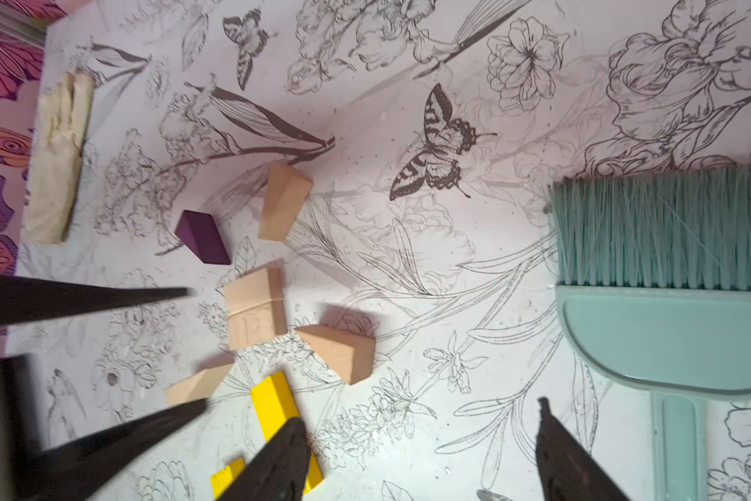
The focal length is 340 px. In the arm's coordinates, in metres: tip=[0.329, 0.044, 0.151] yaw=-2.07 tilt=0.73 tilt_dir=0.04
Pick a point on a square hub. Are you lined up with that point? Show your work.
Square hub: pixel (254, 315)
Where the gripper would land, going straight down: (512, 358)
Error right in the image ≈ -0.225 m
Error up in the image ≈ 0.021 m
Image right, in the arm's axes = (cos(yaw), sin(yaw)) = (cos(-2.07), sin(-2.07)) = (-0.479, -0.878)
Image up, in the arm's axes = (-sin(yaw), cos(yaw)) = (0.878, -0.479)
Move = error right × image right + error up × image up = -0.225 × (-0.479, -0.878) + 0.021 × (0.878, -0.479) = (0.126, 0.187) m
Goal = tip + move = (0.329, 0.044) + (0.126, 0.187) = (0.455, 0.231) m
Distance to move = √(0.126² + 0.187²) = 0.225 m
Lined up (within 0.02 m)? 0.225 ≥ 0.02, so no
